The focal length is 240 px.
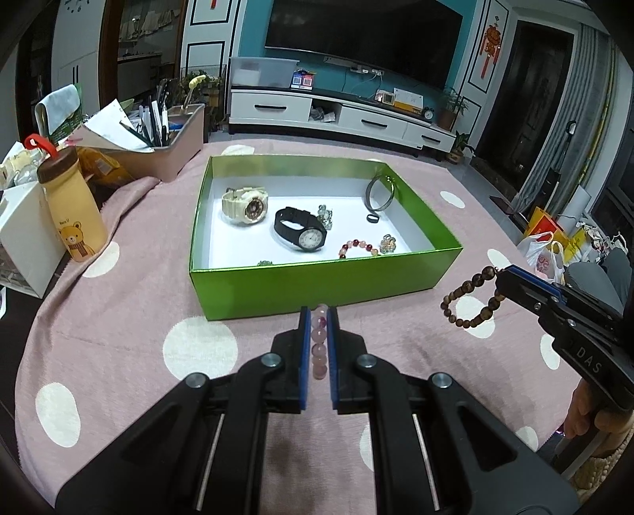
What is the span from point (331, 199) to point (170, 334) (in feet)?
0.997

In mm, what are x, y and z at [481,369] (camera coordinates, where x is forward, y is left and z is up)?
(214, -194, -139)

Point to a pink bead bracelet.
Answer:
(320, 349)

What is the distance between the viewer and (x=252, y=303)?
204mm

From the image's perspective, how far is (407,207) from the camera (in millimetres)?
334

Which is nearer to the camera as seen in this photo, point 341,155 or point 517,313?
point 517,313

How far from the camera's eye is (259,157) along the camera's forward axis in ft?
1.024

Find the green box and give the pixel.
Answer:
[317,283]

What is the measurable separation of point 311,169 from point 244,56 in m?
1.892

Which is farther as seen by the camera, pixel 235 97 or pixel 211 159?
pixel 235 97

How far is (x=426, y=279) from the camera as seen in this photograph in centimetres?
26.6

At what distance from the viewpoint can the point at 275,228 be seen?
298mm

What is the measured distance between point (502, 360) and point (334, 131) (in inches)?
75.77

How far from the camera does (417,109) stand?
1.898 metres

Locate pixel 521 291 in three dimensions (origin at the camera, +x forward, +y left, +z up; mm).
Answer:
(120, -139, -27)

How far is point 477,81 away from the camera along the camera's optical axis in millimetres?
1676

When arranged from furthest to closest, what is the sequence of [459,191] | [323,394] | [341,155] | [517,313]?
[459,191]
[341,155]
[517,313]
[323,394]

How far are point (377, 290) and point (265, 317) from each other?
0.118 metres

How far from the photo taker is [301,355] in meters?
0.085
